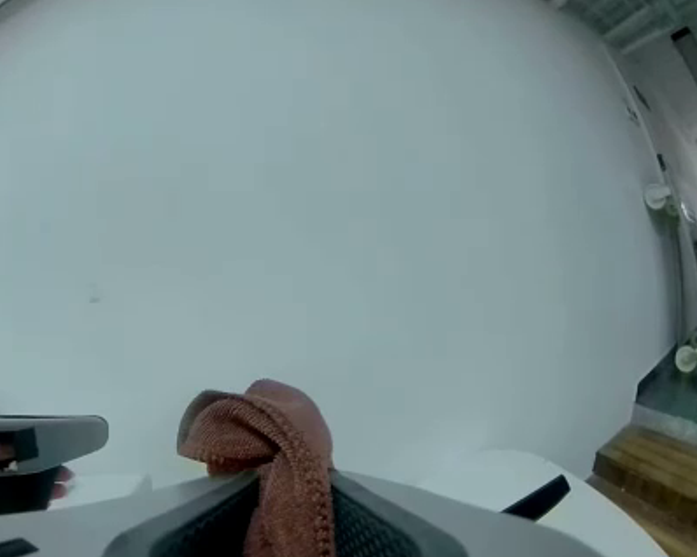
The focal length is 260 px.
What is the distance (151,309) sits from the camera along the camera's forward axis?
39.6 centimetres

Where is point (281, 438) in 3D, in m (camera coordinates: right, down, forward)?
(-0.023, 0.058, 0.082)

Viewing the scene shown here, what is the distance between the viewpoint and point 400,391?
0.516 meters

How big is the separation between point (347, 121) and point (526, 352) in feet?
2.258

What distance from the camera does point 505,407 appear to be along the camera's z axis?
1.943ft

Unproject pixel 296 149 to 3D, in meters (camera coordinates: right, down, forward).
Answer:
(-0.094, -0.261, 0.517)

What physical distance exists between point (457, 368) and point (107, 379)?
2.410 ft

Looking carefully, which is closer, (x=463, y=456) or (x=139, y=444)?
(x=139, y=444)

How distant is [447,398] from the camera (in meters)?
0.546

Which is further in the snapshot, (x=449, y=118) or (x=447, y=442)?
(x=449, y=118)

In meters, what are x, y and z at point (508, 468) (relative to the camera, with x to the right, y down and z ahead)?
(0.370, 0.382, 0.454)

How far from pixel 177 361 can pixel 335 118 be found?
0.588 meters

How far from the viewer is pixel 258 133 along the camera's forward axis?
1.638 feet

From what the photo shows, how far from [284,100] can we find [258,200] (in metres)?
0.242

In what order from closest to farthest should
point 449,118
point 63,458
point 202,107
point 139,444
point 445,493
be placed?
point 63,458 → point 139,444 → point 445,493 → point 202,107 → point 449,118

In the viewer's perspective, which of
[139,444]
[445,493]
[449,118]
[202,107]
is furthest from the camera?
[449,118]

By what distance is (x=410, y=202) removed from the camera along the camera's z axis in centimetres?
57.3

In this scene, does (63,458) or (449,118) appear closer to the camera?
(63,458)

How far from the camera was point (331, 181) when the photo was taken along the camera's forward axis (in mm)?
529

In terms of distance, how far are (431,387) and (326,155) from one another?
52.8 centimetres

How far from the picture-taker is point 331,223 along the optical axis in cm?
51.6

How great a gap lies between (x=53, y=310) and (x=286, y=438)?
611 millimetres

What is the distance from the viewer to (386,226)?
0.549m
